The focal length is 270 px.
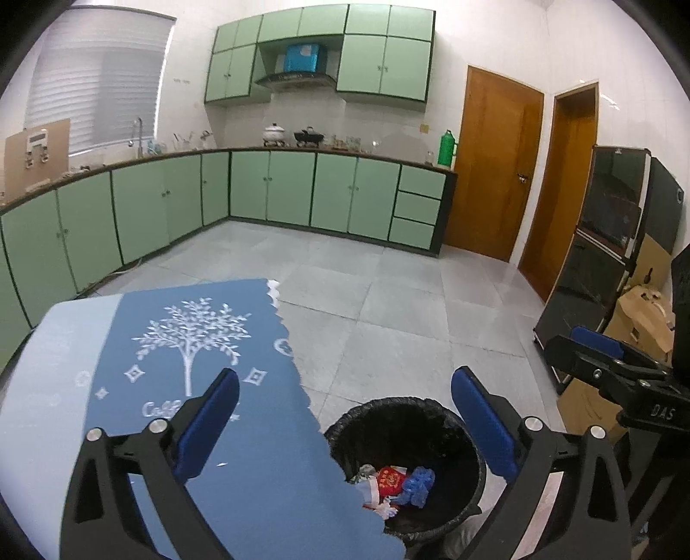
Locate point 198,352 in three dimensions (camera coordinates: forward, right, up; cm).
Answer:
(33.5, -21.3, -8.6)

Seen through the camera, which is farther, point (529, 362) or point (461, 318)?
point (461, 318)

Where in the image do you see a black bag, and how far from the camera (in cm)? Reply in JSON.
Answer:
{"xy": [388, 405], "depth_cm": 54.4}

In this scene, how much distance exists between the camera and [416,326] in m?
1.317

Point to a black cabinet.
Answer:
(604,241)

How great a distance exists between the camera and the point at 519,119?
70.36 inches

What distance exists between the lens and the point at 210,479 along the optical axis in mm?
188

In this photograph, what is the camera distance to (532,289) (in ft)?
6.443

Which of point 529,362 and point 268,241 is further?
point 268,241

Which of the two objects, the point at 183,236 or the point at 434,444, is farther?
the point at 183,236

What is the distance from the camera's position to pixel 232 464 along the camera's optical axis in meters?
0.209

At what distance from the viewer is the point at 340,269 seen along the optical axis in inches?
69.85

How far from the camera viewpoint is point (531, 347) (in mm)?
1234

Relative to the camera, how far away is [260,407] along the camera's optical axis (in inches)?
10.91

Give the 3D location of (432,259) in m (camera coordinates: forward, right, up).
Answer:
(2.161, 0.746, 0.287)

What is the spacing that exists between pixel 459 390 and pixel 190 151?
2.399m

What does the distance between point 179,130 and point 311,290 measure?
2.209 metres

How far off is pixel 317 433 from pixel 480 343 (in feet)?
4.002

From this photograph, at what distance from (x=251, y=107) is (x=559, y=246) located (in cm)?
356.9
